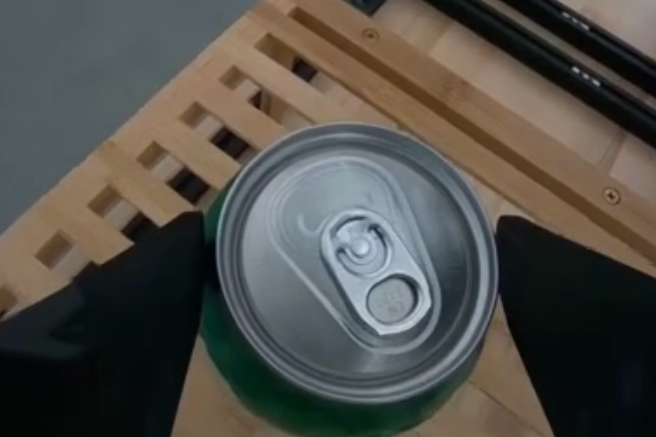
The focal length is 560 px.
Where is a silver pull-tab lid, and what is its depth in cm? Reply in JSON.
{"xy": [375, 273], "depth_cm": 10.3}
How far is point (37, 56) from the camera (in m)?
1.369
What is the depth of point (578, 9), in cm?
55.8
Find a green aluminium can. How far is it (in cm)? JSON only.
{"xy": [349, 302], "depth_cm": 10.1}
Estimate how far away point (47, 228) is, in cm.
21.9
